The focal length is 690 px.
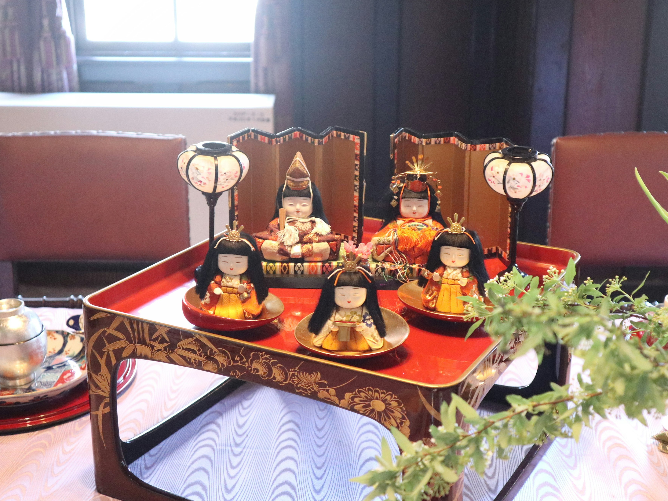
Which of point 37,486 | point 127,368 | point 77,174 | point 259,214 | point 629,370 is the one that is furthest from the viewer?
point 77,174

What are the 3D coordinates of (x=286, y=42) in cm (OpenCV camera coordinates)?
(-18, -77, 255)

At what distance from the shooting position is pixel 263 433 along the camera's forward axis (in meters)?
0.95

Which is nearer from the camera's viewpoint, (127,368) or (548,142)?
(127,368)

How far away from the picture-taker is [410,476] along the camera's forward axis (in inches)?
15.2

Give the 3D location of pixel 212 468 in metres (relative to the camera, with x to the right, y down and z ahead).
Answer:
(-0.16, 0.28, 0.89)

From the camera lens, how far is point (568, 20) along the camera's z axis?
2.22m

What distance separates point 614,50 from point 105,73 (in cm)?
189

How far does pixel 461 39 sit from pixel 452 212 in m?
1.62

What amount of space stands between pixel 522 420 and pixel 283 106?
2297mm

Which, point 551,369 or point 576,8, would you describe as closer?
point 551,369

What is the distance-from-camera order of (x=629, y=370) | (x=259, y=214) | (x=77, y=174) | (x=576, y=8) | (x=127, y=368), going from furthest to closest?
(x=576, y=8), (x=77, y=174), (x=259, y=214), (x=127, y=368), (x=629, y=370)

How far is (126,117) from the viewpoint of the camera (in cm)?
239

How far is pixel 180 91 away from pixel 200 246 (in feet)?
5.74

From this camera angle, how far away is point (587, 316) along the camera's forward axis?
1.20ft

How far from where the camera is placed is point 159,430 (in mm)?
937

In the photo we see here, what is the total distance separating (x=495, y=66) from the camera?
2.59m

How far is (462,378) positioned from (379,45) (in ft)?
6.96

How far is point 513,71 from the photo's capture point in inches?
95.7

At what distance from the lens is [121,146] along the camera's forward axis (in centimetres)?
155

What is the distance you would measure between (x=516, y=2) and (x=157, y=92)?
1411mm

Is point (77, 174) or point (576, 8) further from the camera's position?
point (576, 8)

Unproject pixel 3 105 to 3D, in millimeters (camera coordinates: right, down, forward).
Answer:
(-1128, -495, 2369)
